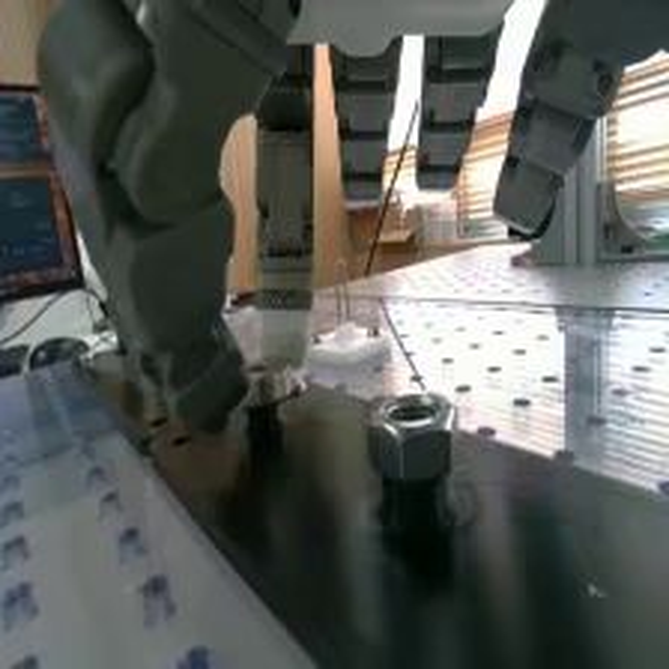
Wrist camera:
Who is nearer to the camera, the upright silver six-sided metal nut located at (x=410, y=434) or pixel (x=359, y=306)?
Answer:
The upright silver six-sided metal nut located at (x=410, y=434).
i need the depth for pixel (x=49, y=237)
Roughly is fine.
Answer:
About 33 in.
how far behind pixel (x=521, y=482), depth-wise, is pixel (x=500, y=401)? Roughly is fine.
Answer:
About 2 in.
